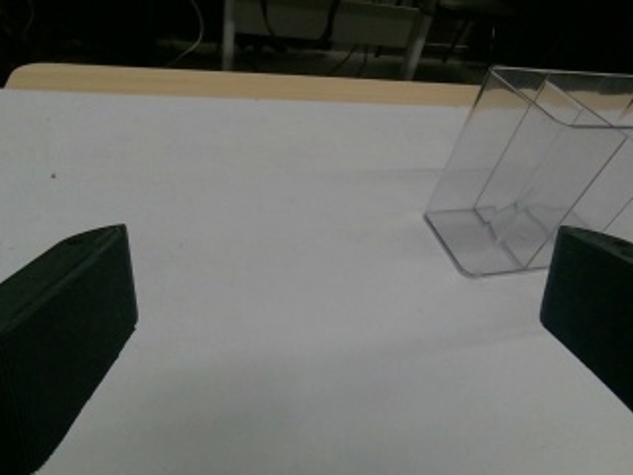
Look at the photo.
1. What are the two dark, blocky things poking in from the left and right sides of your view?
Your gripper's fingers
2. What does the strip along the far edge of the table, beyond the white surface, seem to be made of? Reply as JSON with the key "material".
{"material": "wood"}
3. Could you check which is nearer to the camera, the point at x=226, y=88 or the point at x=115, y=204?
point at x=115, y=204
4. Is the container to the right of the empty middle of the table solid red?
No, that container is clear and see-through, not red.
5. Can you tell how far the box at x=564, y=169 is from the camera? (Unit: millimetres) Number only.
234
